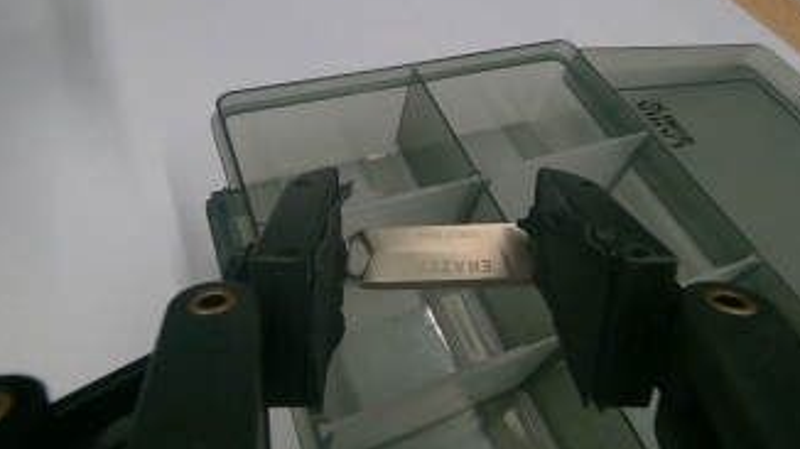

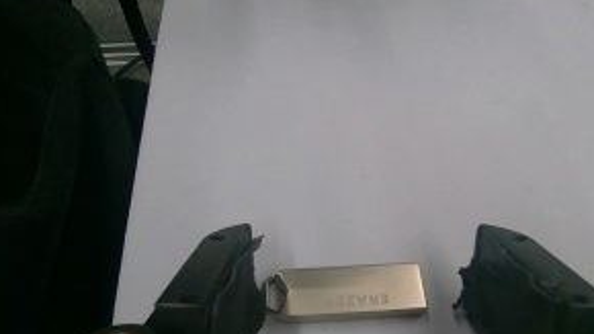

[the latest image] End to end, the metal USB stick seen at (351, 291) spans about 0.04 meters.
